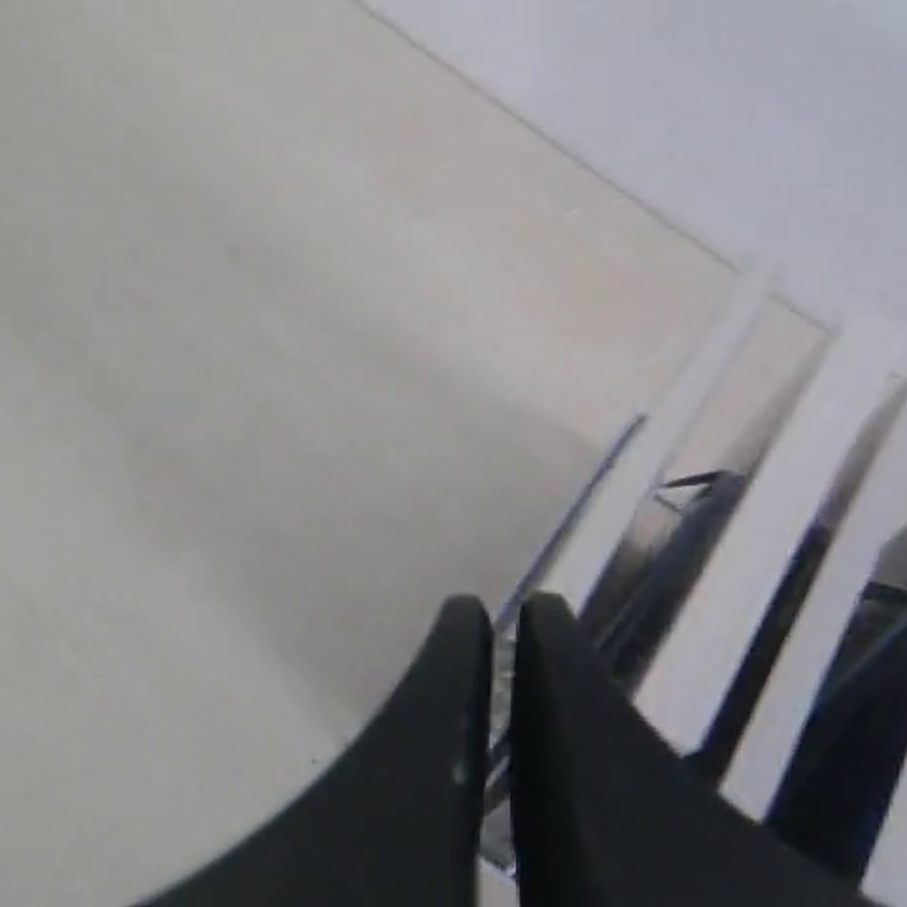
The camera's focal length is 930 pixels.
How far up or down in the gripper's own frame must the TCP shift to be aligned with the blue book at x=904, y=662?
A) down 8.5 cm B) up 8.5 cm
A
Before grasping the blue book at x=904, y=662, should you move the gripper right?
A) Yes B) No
A
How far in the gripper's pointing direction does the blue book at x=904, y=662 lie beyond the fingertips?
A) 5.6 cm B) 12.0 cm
B
